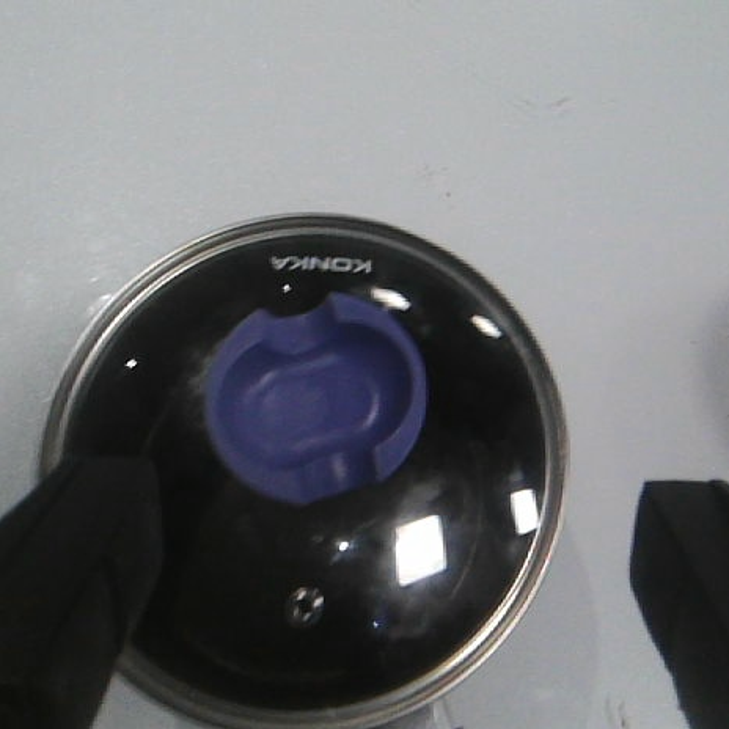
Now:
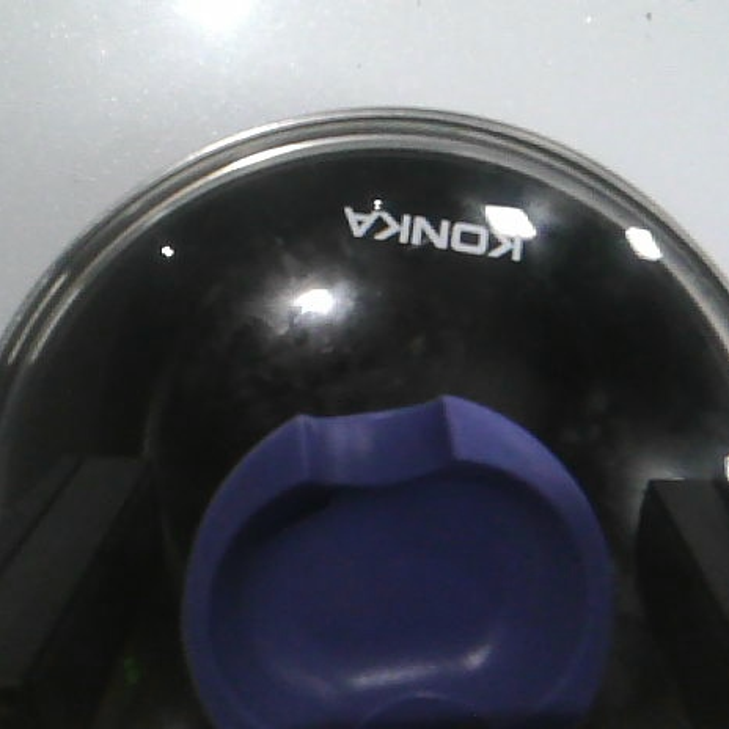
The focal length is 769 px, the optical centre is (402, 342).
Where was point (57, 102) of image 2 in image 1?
[55, 282]
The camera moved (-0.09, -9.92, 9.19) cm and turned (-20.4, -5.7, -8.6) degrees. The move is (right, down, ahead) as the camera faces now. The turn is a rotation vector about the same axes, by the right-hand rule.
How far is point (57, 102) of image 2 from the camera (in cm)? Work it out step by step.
Match in image 1: (55, 282)
Lens distortion: small
With the camera's turn undone = (55, 282) rotated by (20.4, 5.7, 8.6) degrees = (147, -56)
Parallax in y = -56 - 102 = -158 px
Pixels from centre = -56 - 342 = -398 px
Depth = (focal length · move down - pixels from centre · move ahead) / parallax = (769 · (-9.92) - (-398) · 9.19) / (-158) = (-7628.48 - (-3657.62)) / (-158) = -3970.86 / (-158) = 25.1 cm
